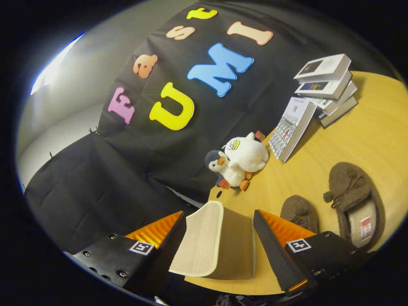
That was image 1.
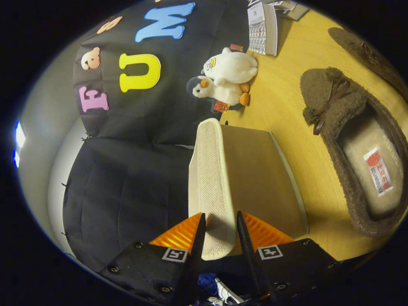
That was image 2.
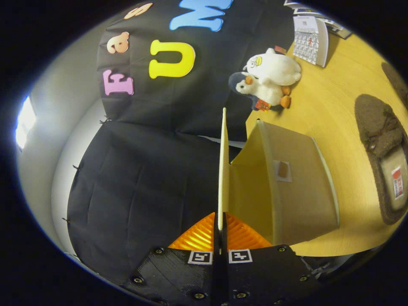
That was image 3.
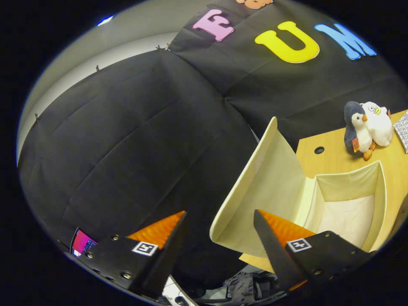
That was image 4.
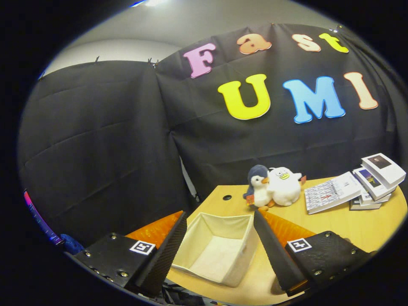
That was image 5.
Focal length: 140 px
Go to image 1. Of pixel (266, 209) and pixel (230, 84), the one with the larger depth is pixel (230, 84).
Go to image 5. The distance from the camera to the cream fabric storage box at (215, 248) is 40 cm.
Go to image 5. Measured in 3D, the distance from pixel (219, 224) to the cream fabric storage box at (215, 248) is 14 cm.
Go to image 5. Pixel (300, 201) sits 48 cm from the camera.
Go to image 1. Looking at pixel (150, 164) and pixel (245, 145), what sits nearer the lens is pixel (245, 145).
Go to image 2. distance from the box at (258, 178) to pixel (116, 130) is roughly 121 cm
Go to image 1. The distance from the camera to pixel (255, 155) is 53 cm.
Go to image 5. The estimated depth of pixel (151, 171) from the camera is 91 cm.
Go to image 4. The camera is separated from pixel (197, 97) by 77 cm.
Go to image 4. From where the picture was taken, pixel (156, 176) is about 59 cm away.
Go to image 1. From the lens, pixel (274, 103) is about 72 cm away.
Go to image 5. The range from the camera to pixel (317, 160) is 65 cm.
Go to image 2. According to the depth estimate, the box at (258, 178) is 19 cm from the camera.
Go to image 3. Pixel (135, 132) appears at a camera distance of 104 cm.
